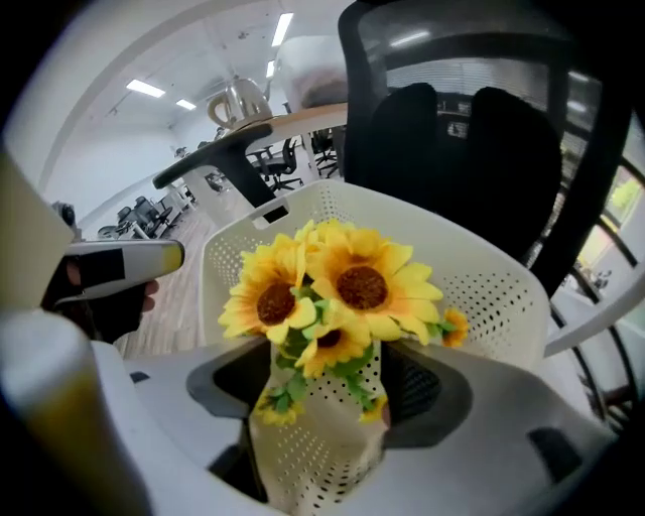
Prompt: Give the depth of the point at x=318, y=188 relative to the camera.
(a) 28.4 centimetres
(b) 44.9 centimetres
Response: a

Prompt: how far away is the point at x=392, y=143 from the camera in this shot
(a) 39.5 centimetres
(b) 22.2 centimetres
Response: b

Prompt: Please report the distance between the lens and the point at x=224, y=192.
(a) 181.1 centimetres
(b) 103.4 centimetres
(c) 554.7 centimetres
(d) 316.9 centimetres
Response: d

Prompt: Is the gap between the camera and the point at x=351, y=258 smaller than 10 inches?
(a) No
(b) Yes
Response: b

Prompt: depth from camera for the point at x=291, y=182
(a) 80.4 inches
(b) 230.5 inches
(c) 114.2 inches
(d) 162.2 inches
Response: a

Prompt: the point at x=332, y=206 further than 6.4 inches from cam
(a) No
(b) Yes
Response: b

